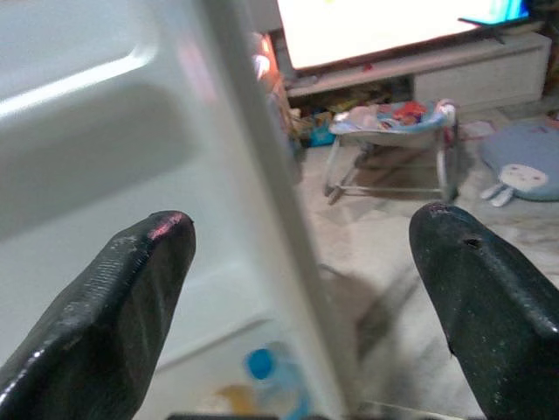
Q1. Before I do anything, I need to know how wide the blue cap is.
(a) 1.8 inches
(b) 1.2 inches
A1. b

